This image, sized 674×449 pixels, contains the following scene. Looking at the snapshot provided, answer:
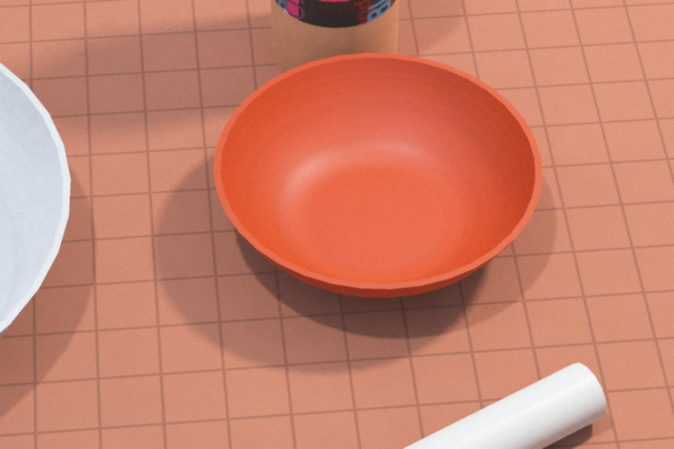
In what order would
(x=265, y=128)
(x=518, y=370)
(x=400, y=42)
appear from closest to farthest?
(x=518, y=370)
(x=265, y=128)
(x=400, y=42)

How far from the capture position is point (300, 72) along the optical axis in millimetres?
1021

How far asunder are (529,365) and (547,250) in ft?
0.218

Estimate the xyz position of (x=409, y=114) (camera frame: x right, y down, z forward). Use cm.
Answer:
(3.3, -5.0, 103.2)

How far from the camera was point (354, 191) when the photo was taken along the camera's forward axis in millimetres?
1017

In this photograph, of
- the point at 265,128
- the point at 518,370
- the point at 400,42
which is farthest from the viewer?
the point at 400,42

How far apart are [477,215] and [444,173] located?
3.1cm

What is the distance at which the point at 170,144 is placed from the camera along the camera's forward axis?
1.042 meters

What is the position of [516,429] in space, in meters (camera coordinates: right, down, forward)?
(0.071, 0.082, 0.903)

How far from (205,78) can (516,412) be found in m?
0.257

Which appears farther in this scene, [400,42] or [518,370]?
[400,42]

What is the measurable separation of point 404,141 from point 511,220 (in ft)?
0.260

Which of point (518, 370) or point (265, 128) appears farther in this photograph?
point (265, 128)

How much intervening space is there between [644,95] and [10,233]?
30.3cm

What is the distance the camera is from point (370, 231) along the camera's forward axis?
100.1 cm

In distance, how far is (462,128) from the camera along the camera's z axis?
1.023 metres

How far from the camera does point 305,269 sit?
976mm

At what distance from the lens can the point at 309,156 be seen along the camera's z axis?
102.5 centimetres

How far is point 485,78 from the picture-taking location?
107.4 cm

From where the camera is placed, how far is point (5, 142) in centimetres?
101.0

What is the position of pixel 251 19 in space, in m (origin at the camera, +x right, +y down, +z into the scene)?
(-0.041, -0.099, 1.100)

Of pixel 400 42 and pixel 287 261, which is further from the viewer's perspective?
pixel 400 42

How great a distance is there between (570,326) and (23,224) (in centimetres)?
24.1
